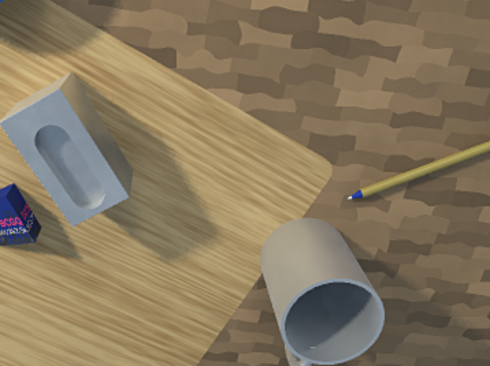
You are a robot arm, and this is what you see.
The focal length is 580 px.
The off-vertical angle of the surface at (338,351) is 0°.
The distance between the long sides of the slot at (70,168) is 1.0 inches.
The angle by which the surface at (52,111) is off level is 0°.
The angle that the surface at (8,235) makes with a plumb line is 57°.
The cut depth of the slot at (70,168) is 0.5 inches.
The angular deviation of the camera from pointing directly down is 23°.
